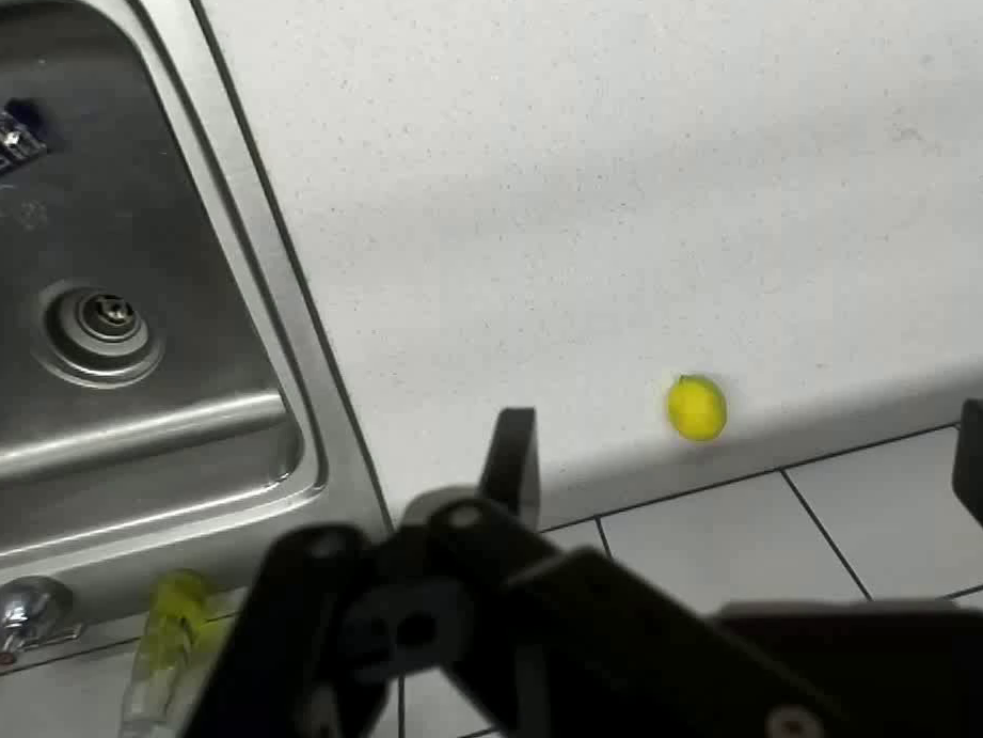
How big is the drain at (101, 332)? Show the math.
Actual size: about 9.2 cm
Edges: (101, 291), (101, 385)
Size in the image = 385 - 291 = 94 px
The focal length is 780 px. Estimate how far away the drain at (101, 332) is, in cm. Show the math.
Depth = focal length * actual size / size in the image = 780 * 9.2 / 94 = 76.3 cm
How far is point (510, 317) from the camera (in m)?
0.675
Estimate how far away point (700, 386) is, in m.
0.727
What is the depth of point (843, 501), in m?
0.780
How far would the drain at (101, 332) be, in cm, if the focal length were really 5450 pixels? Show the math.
Depth = focal length * actual size / size in the image = 5450 * 9.2 / 94 = 533.4 cm
